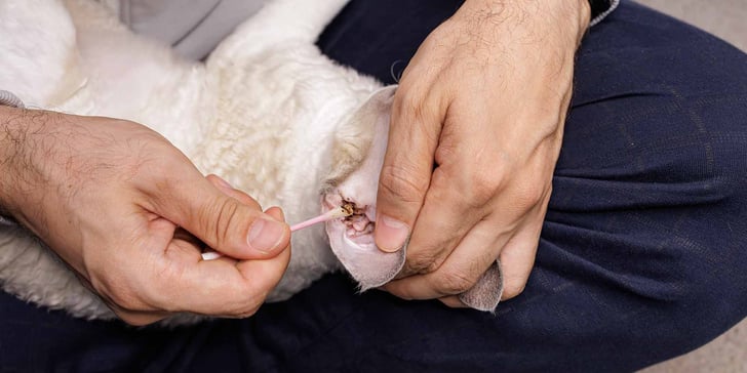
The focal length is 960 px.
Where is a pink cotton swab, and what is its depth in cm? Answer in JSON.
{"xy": [301, 225], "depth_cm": 41.3}
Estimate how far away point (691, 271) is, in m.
0.467
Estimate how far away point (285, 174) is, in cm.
49.0
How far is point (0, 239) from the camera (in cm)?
46.1
